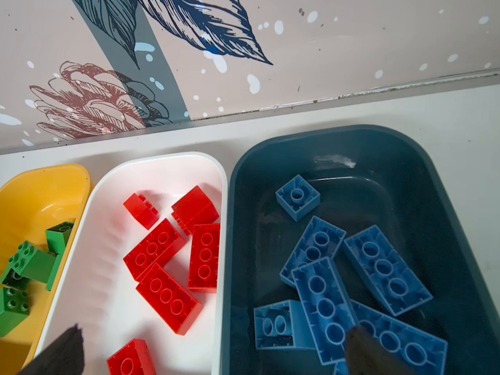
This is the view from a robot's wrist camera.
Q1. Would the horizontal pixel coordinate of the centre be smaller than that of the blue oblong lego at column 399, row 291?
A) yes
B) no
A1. A

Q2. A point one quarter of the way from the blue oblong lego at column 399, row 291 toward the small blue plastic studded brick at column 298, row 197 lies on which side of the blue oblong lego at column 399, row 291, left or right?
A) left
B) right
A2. A

